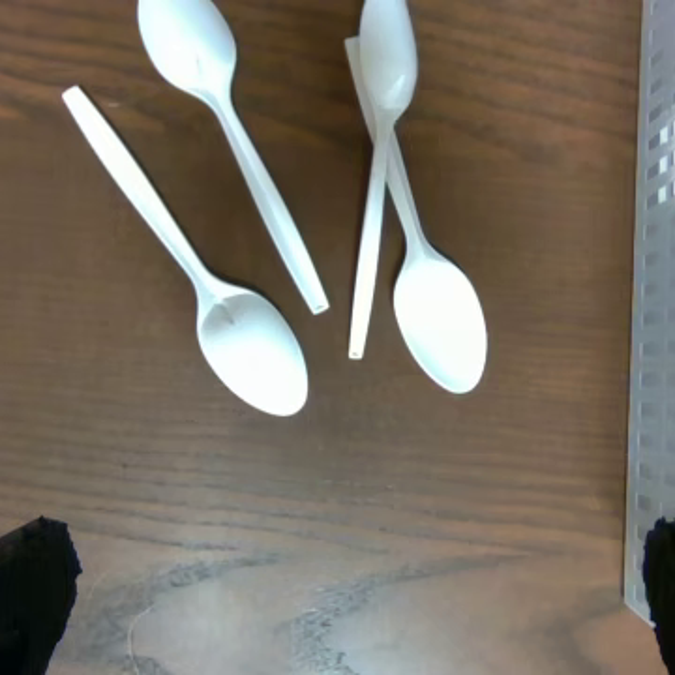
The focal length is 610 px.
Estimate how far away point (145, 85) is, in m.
0.266
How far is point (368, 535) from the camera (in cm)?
26.7
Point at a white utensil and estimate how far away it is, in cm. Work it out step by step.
Position in the image: (246, 338)
Edges: (76, 87), (294, 413)
Apparent size = √((294 - 76)² + (413 - 87)²) = 392 px
Actual size ≈ 16.9 cm
Distance = focal length · actual size / apparent size = 610 · 16.9 / 392 = 26.3 cm
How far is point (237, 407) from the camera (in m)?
0.263
